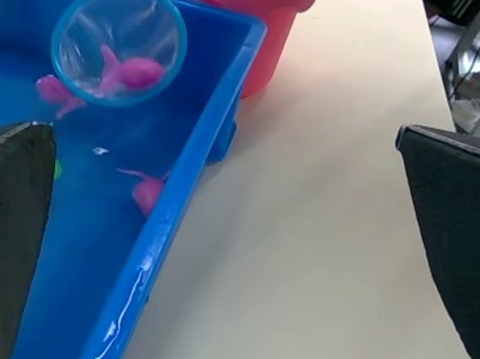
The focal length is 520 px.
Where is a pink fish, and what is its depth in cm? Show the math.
Position in the image: (49, 88)
Opposite edges: (43, 76), (71, 110)
Size in pixels = sqrt((71 - 43)^2 + (110 - 76)^2) = 44 px
Actual size: about 2.5 cm
Depth = focal length * actual size / size in pixels = 520 * 2.5 / 44 = 29.5 cm
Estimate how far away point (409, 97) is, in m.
0.403
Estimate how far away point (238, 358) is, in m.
0.215
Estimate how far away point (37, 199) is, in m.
0.088
